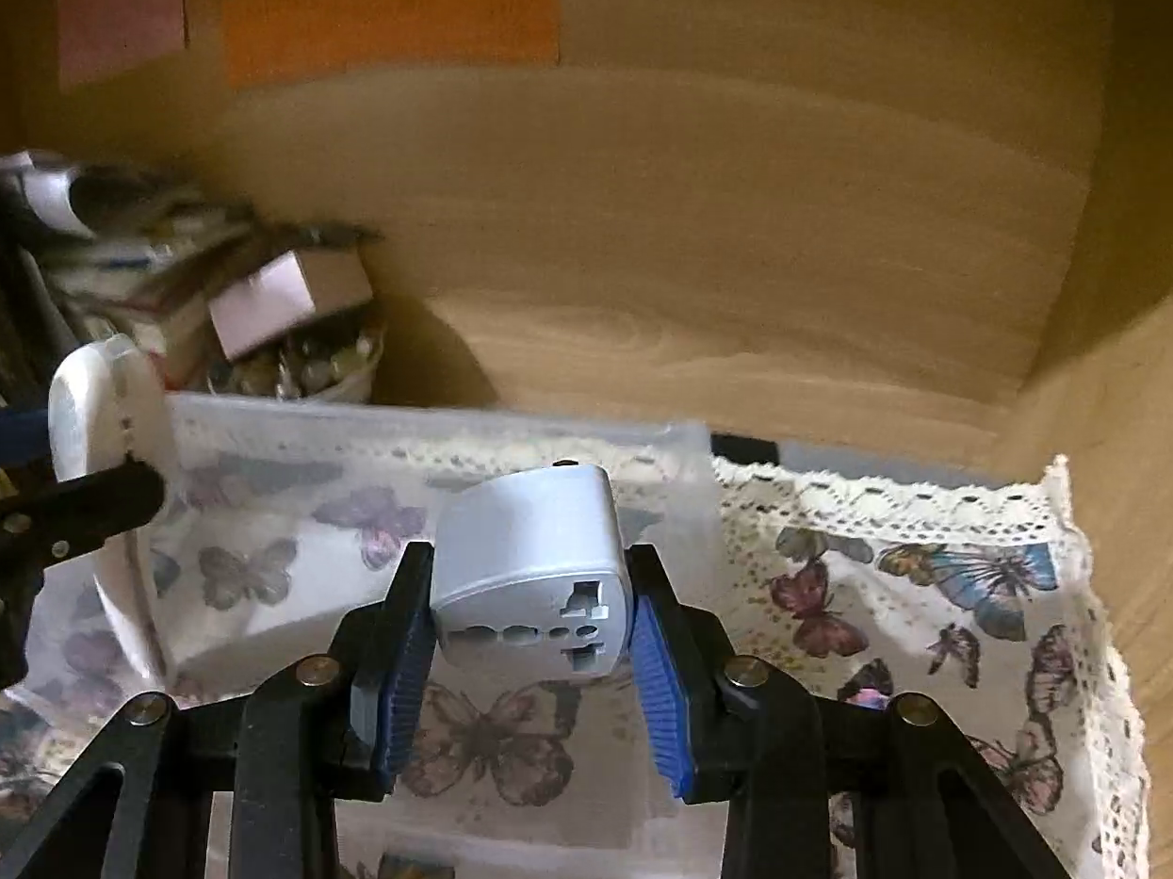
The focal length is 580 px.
Which is it for the butterfly cloth seen at [529, 874] to reach the white plug adapter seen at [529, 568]: farther from the camera, or closer to it? closer
Tell me whether the butterfly cloth seen at [529, 874] needs to go down or up in the image to reach the white plug adapter. up
From what you can see, is the white plug adapter too wide to fit between fingers opened to 1.7 cm? Yes or no? yes
